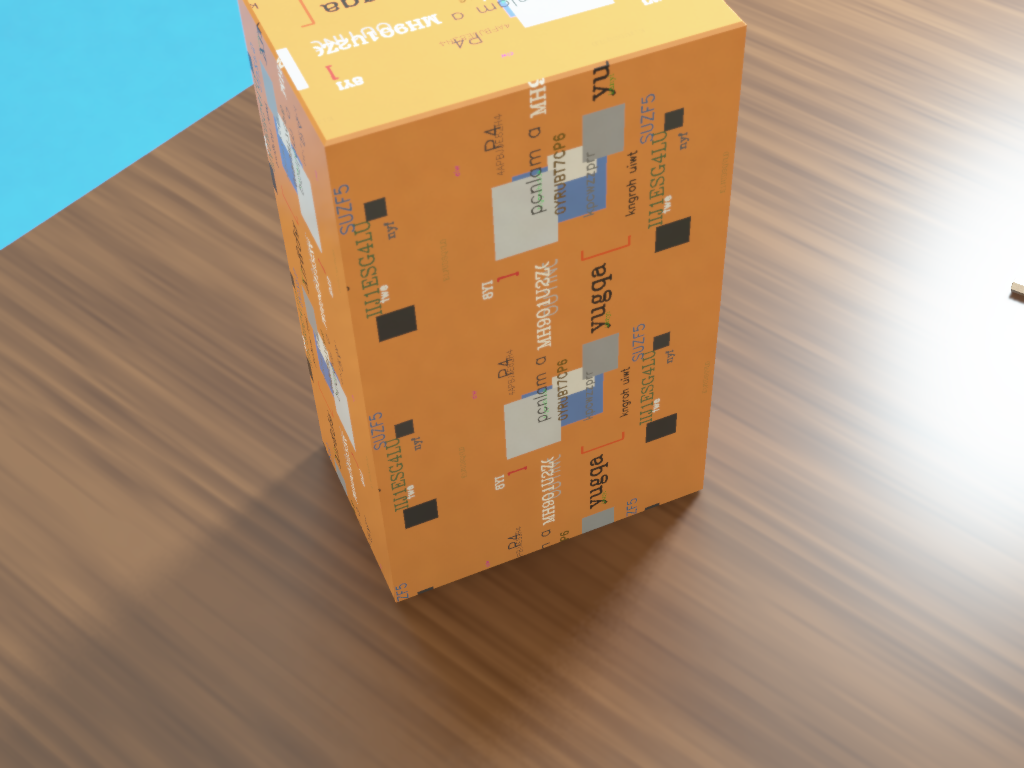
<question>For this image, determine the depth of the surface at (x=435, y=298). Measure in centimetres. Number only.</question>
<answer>33.7</answer>
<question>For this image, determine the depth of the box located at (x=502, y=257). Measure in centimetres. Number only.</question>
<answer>33.7</answer>
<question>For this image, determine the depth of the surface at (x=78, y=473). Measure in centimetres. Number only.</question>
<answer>44.7</answer>
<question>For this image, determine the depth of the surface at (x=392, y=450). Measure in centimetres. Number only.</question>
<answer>36.7</answer>
